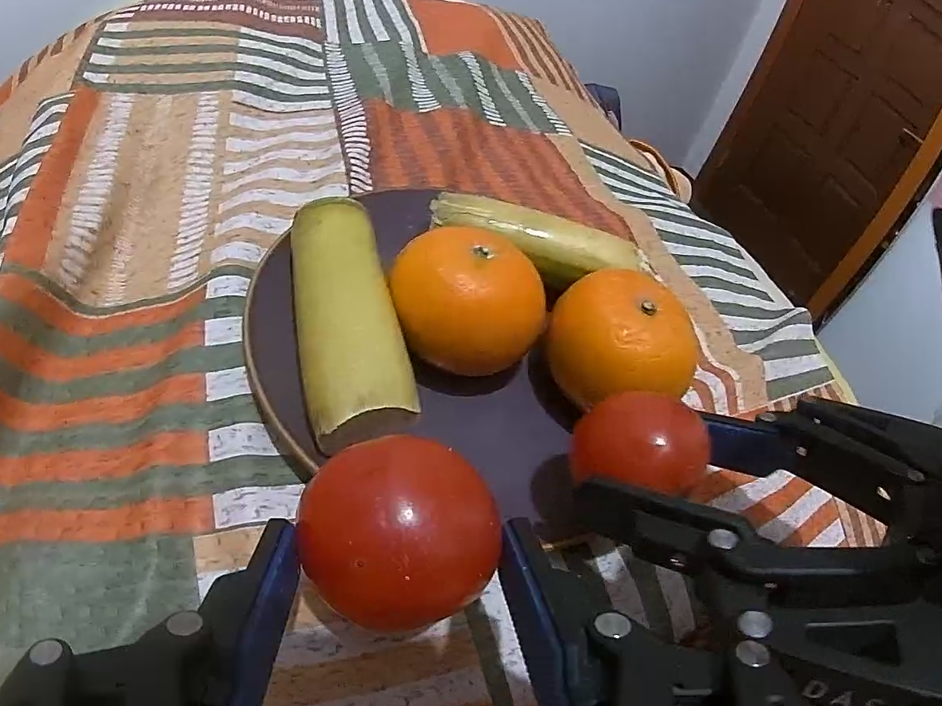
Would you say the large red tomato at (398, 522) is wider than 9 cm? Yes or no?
No.
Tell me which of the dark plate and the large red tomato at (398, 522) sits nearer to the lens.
large red tomato
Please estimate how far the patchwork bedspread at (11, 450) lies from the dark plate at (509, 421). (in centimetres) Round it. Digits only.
20
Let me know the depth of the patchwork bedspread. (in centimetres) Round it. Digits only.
15
